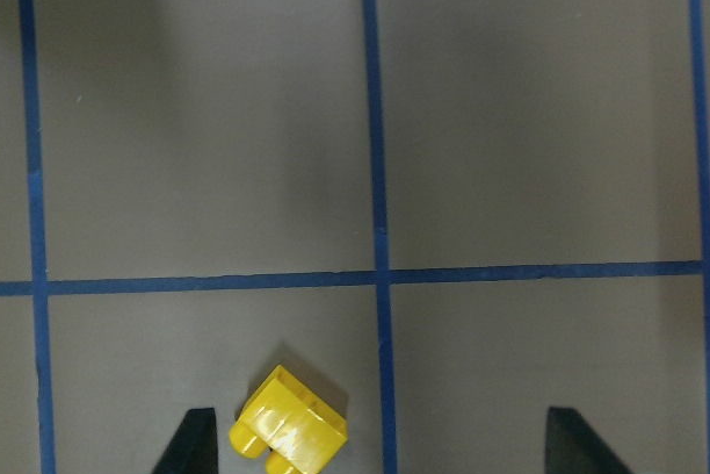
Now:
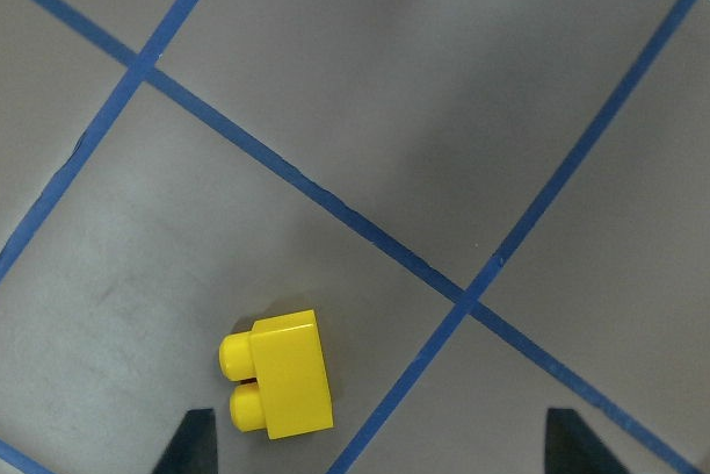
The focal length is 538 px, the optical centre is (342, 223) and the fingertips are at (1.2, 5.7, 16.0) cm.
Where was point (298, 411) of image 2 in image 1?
[316, 447]
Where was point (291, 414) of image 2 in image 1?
[313, 452]
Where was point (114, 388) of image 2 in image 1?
out of view
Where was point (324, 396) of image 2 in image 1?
[324, 424]
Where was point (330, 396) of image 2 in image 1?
[337, 417]
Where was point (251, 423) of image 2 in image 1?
out of view
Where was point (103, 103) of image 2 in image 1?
[34, 331]
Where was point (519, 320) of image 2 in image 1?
[427, 262]
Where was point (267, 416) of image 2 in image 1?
[297, 465]
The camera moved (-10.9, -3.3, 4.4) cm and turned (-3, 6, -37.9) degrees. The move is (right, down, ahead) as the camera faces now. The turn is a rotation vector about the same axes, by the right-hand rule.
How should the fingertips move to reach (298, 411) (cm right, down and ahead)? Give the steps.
Same point in image 1: (316, 447)
Lens distortion: small
With the camera's turn undone = (316, 447) rotated by (3, -6, 37.9) degrees = (139, 340)
Parallax in x = 139 - 298 = -159 px
Pixels from centre = 139 - 342 = -203 px
Depth = (focal length · move right - pixels from centre · move ahead) / parallax = (538 · (-10.9) - (-203) · 4.4) / (-159) = (-5864.2 - (-893.2)) / (-159) = -4971 / (-159) = 31.3 cm
Right of the camera = (x - centre x) · depth / focal length = (298 - 342) · 31.3 / 538 = -2.6 cm
Down from the camera = (y - centre y) · depth / focal length = (411 - 223) · 31.3 / 538 = 10.9 cm
From the fingertips = (right, down, depth) - fingertips = (-2.6, 10.9, 31.3) - (1.2, 5.7, 16.0) = (-3.8, 5.2, 15.3) cm
Is that point where the fingertips would close? no
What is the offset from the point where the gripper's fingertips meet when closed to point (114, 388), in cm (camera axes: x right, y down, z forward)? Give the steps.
Same point in image 1: out of view, so can't triangulate
Depth by eye ≈ 32.6 cm
Right of the camera = (x - centre x) · depth / focal length = (114 - 342) · 32.6 / 538 = -13.8 cm
Down from the camera = (y - centre y) · depth / focal length = (388 - 223) · 32.6 / 538 = 10.0 cm
From the fingertips = (right, down, depth) - fingertips = (-13.8, 10.0, 32.6) - (1.2, 5.7, 16.0) = (-15.0, 4.3, 16.6) cm
Is that point where the fingertips would close? no
